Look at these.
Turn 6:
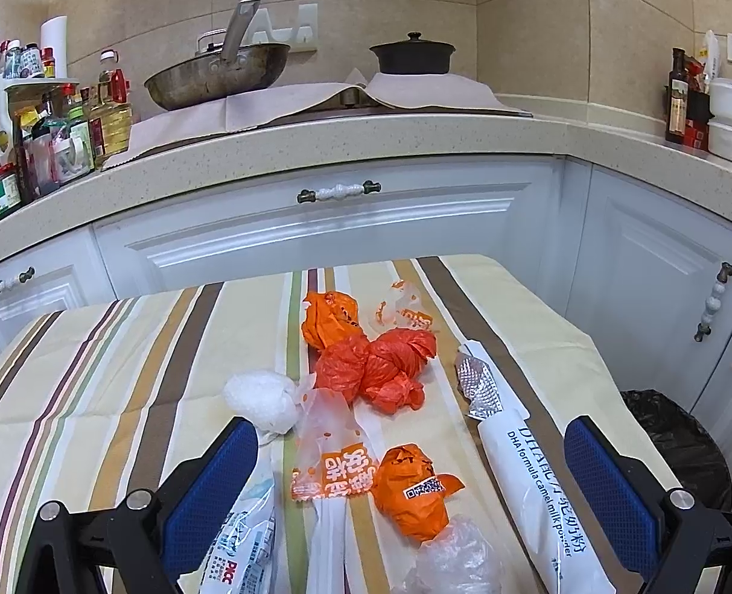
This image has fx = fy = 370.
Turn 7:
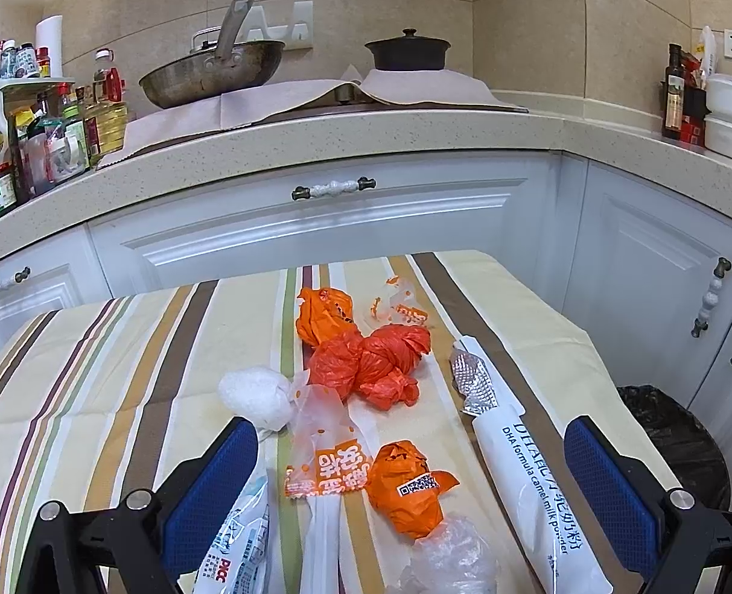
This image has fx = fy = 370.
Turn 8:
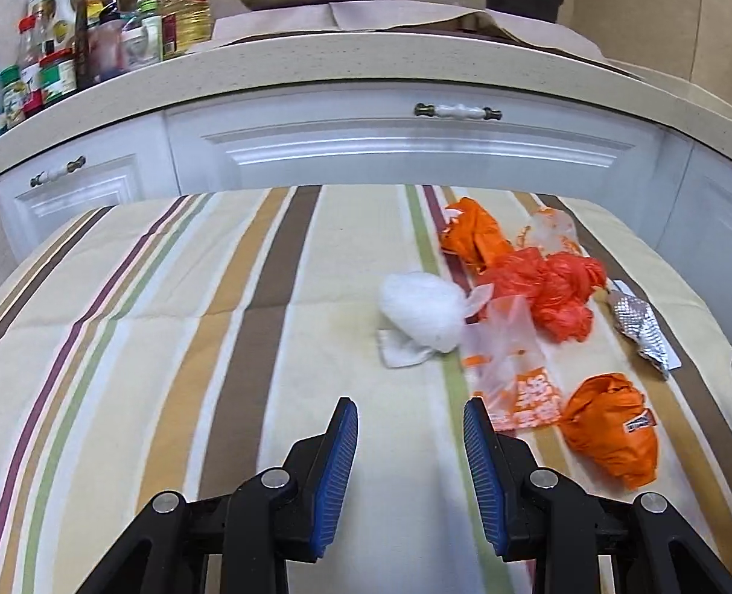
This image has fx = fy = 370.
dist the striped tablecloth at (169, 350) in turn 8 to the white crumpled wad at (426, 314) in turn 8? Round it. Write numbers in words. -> seven inches
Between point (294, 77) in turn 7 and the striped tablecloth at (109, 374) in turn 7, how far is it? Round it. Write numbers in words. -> thirty-five inches
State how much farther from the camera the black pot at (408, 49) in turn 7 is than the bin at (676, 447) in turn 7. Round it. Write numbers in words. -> eleven inches
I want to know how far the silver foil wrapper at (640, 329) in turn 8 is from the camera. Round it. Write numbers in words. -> eight inches
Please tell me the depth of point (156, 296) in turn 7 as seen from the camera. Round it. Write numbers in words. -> eighteen inches
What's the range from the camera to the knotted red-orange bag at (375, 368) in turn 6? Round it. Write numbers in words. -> ten inches
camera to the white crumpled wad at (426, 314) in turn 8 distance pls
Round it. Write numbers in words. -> eight inches
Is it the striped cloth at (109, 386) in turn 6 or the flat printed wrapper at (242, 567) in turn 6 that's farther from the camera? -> the striped cloth
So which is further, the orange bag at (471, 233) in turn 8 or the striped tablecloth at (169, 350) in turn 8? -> the orange bag
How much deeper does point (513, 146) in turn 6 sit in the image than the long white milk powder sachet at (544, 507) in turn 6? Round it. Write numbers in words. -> fifteen inches
